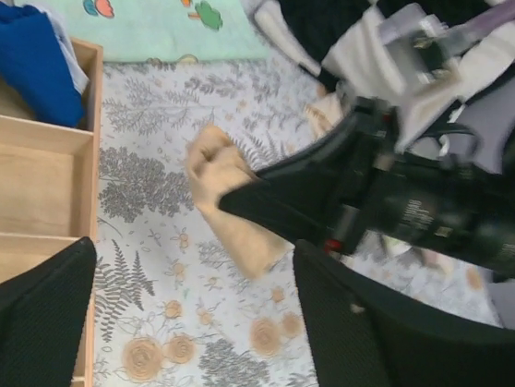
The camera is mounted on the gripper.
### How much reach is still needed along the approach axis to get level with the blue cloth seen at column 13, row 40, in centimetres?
24.6 cm.

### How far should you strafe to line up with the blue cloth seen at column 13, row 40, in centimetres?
16.4 cm left.

